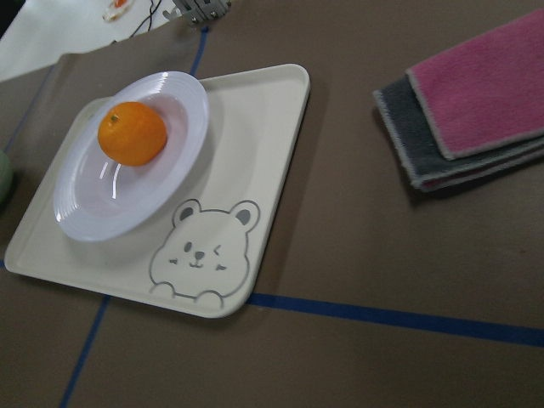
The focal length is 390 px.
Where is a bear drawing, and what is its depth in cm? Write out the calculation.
Location: (201, 259)
Opposite edges: (193, 299), (211, 209)
Span in pixels = √((211 − 193)² + (299 − 209)²) = 92 px
Real span ≈ 8.7 cm
Distance = focal length × real span ÷ span in pixels = 390 × 8.7 ÷ 92 = 36.9 cm
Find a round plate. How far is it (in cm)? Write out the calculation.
Location: (103, 197)
Opposite edges: (64, 231), (198, 81)
Span in pixels = √((198 − 64)² + (231 − 81)²) = 201 px
Real span ≈ 22.6 cm
Distance = focal length × real span ÷ span in pixels = 390 × 22.6 ÷ 201 = 43.9 cm
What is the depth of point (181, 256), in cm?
37.4
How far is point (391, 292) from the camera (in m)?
0.272
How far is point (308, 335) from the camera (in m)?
0.286
